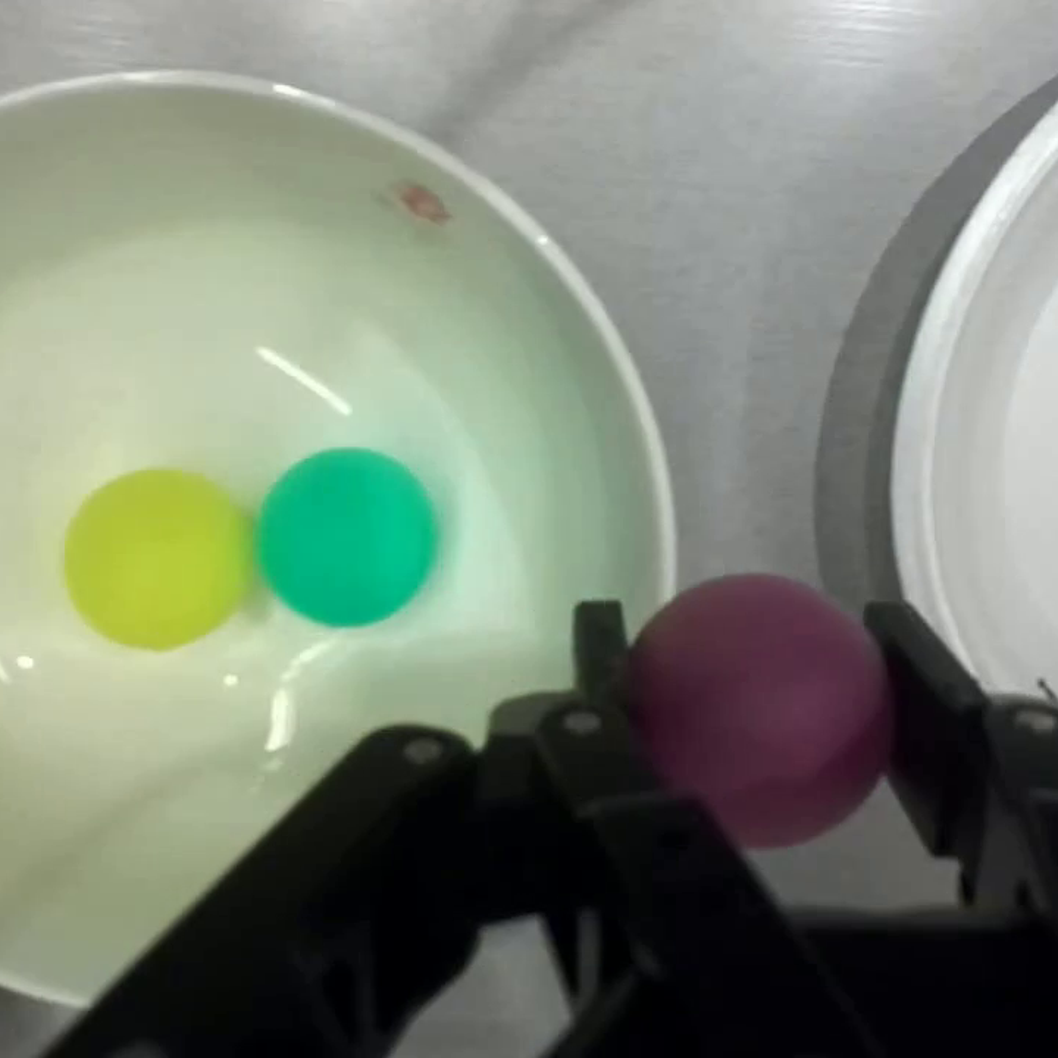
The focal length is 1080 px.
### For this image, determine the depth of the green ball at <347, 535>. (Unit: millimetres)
That's 232 millimetres.

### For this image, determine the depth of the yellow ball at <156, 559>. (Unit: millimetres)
That's 235 millimetres.

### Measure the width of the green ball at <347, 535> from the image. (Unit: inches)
It measures about 1.6 inches.

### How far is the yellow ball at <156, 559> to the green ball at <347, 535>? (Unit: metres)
Roughly 0.043 metres in a straight line.

